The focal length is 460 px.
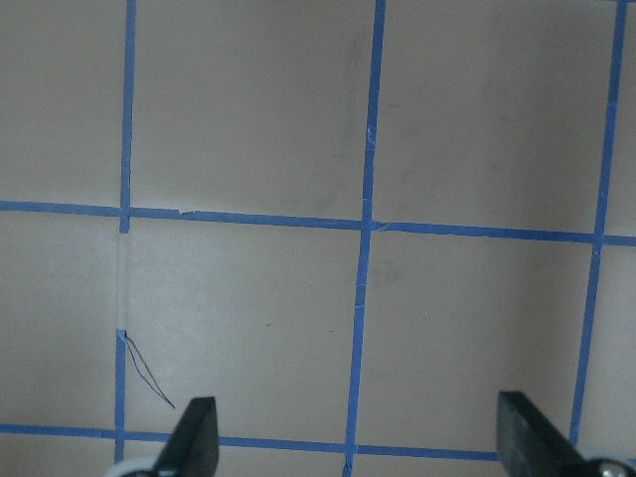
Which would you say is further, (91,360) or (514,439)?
(91,360)

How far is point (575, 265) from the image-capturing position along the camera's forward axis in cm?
47.6

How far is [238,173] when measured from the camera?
18.41 inches

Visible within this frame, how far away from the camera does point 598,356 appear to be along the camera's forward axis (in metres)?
0.486

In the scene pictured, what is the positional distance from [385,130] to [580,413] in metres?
0.366

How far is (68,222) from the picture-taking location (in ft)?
1.550

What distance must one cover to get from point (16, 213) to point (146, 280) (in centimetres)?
14.9

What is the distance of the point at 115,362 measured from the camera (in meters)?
0.487

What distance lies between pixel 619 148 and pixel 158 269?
485 millimetres

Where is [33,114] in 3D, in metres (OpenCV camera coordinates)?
(-0.288, -0.124, 0.462)

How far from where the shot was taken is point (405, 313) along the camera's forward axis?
18.95 inches

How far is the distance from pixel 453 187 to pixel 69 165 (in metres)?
0.390

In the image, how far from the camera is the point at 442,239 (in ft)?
1.555

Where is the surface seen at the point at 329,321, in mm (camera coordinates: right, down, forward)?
(10, 87, 482)

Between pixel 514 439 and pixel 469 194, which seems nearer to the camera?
pixel 514 439

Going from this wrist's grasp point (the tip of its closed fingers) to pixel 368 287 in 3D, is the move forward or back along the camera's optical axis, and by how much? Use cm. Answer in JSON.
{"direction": "forward", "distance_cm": 31.9}

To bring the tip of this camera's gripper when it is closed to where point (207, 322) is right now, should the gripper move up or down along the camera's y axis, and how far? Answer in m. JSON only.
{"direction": "down", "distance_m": 0.030}

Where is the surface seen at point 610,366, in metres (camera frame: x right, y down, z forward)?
(0.307, 0.135, 0.487)

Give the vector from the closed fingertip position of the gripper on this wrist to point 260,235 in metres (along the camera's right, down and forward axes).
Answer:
(-0.072, -0.061, 0.313)

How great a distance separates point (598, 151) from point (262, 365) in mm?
407

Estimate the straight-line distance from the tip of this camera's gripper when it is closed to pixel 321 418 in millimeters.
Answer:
358

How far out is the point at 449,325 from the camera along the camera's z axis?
48.2 centimetres

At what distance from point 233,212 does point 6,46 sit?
27.8 centimetres

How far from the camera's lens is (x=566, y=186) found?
0.468 metres
